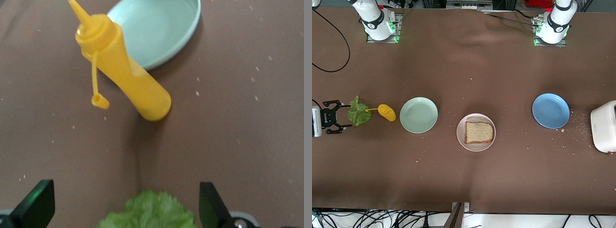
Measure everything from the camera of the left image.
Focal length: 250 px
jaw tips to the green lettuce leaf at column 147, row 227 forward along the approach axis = 8.0 cm
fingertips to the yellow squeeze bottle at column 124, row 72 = 13.3 cm
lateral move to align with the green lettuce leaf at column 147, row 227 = right by 1.3 cm
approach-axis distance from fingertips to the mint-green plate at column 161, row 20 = 28.0 cm
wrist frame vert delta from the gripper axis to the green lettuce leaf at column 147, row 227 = down by 8.4 cm
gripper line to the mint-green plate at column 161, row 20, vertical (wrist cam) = up by 15.6 cm
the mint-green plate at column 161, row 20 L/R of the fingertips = right
